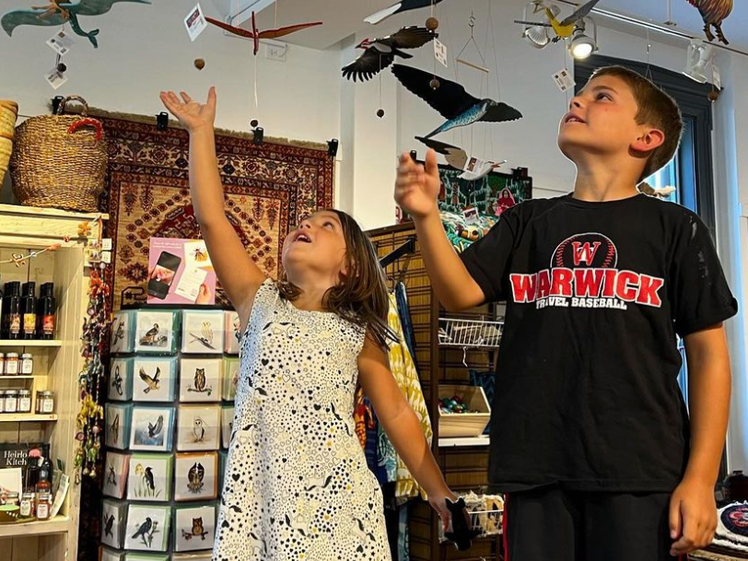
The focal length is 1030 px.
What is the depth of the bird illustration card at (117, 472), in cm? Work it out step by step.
Endpoints: (117, 452), (113, 498)
Real span ≈ 18.8 cm
Span in the image = √((117 − 113)² + (498 − 452)²) = 46 px
Depth = focal length × real span / span in the image = 1030 × 18.8 / 46 = 421.0 cm
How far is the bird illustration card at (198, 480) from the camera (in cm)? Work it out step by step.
Endpoints: (196, 453), (196, 501)
Real span ≈ 19.2 cm
Span in the image = 501 − 453 = 48 px
Depth = focal length × real span / span in the image = 1030 × 19.2 / 48 = 412.0 cm
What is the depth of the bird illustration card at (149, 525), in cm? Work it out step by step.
Endpoints: (146, 505), (146, 551)
Real span ≈ 18.4 cm
Span in the image = 551 − 505 = 46 px
Depth = focal length × real span / span in the image = 1030 × 18.4 / 46 = 412.0 cm
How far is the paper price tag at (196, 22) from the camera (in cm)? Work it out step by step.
Endpoints: (198, 4), (190, 41)
Real span ≈ 11.2 cm
Span in the image = √((198 − 190)² + (41 − 4)²) = 38 px
Depth = focal length × real span / span in the image = 1030 × 11.2 / 38 = 303.6 cm
